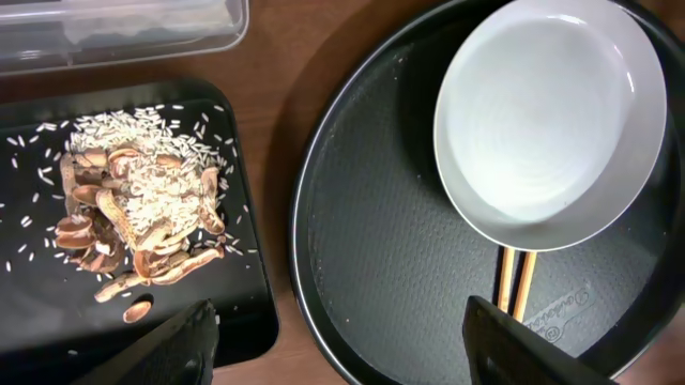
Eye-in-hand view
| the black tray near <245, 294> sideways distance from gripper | left 7.5 centimeters |
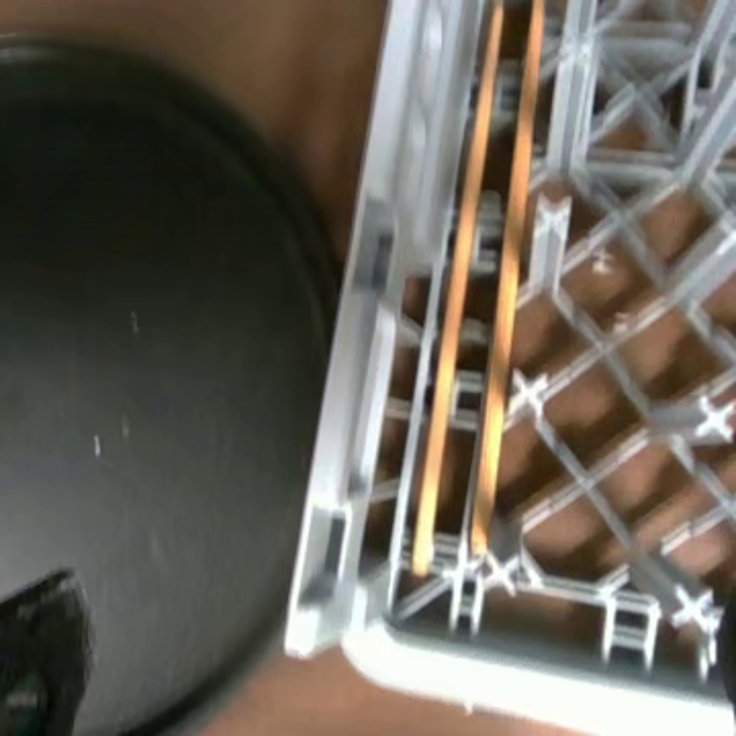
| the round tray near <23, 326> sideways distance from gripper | left 19.5 centimeters |
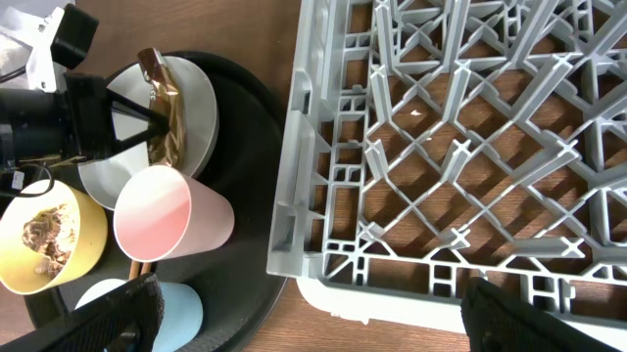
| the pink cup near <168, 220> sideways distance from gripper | left 12.7 centimeters |
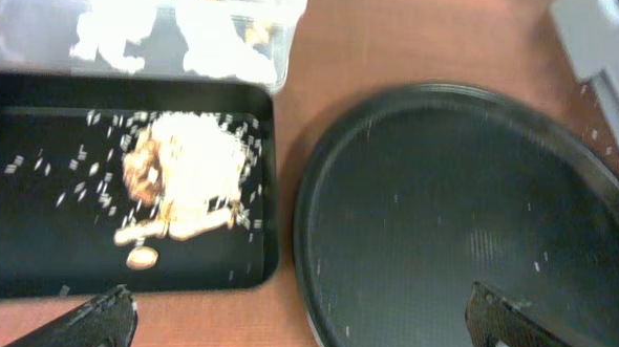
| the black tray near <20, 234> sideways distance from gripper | left 22.0 centimeters |
